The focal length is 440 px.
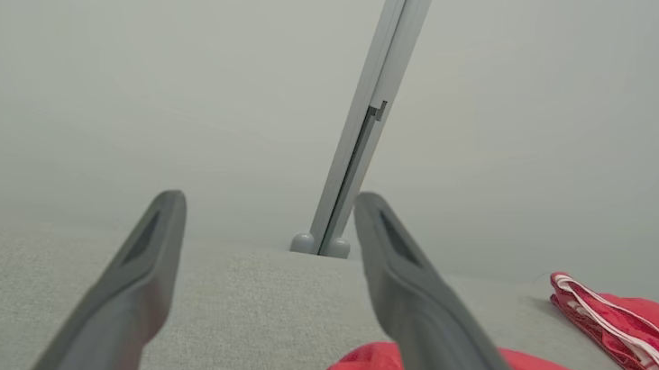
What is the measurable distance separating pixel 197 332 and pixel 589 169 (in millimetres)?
818

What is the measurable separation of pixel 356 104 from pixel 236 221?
284mm

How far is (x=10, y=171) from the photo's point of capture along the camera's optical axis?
630 mm

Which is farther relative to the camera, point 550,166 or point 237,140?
point 550,166

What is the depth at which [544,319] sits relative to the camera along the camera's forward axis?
514 mm

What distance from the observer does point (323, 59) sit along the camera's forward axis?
673mm

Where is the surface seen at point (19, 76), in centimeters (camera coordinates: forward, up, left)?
(57.8, 15.6, 44.3)

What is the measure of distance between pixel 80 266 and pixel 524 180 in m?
0.763

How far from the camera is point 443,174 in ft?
2.665

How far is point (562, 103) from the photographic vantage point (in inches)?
31.61

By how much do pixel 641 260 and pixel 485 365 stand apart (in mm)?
1149

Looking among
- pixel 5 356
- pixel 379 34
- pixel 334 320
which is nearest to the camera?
pixel 5 356

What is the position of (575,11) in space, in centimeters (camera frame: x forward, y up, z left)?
(73.3, 27.9, -39.1)

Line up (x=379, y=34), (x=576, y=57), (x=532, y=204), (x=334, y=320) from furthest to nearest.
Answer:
(x=532, y=204) → (x=576, y=57) → (x=379, y=34) → (x=334, y=320)

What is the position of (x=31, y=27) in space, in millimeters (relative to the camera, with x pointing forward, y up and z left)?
(557, 218, 411)

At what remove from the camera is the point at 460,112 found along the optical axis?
0.767m

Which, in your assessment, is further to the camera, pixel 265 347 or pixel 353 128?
pixel 353 128

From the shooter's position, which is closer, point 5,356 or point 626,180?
point 5,356

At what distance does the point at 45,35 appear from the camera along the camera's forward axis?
56.6cm

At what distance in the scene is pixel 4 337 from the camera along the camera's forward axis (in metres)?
0.265

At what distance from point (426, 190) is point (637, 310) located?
36.1cm

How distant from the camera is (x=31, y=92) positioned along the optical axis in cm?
59.1

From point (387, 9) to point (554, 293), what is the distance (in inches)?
17.58
